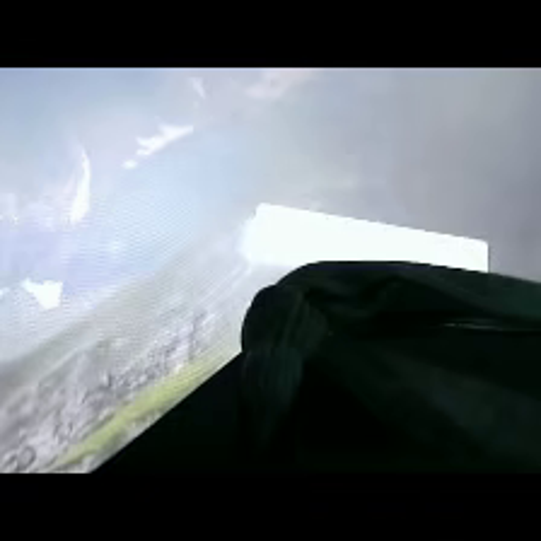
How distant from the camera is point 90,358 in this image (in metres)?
0.327

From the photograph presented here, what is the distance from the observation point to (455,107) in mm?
402

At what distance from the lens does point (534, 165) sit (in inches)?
15.96

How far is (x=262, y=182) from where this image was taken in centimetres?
36.4

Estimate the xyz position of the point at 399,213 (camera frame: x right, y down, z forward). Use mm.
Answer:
(96, -43, 379)

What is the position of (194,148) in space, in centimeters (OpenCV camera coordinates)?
(-3.6, -8.1, 35.9)

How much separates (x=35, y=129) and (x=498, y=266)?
305mm

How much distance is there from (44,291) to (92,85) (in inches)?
5.07

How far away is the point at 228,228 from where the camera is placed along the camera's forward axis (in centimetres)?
35.5

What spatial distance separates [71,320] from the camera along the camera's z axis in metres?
0.328

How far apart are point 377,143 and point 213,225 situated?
0.126 m

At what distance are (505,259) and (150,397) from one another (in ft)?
0.811

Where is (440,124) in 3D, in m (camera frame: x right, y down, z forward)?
(0.129, -0.107, 0.398)

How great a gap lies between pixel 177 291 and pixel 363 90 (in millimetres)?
186

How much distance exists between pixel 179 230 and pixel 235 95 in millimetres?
97

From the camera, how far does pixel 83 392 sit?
32.3cm

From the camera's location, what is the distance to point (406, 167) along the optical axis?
386mm

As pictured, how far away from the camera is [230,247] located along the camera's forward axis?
1.158ft
